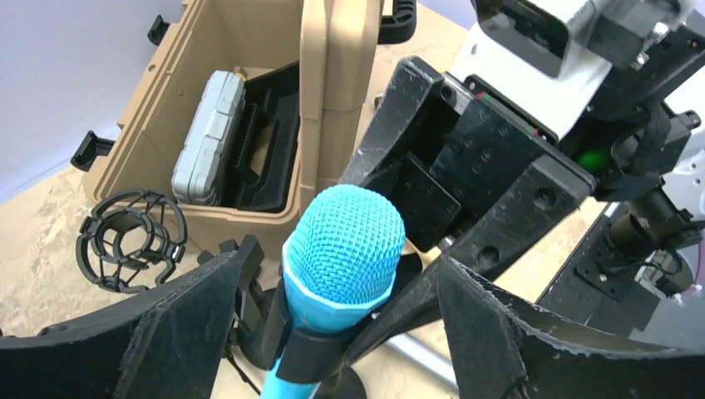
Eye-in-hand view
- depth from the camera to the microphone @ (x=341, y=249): 5.3 inches
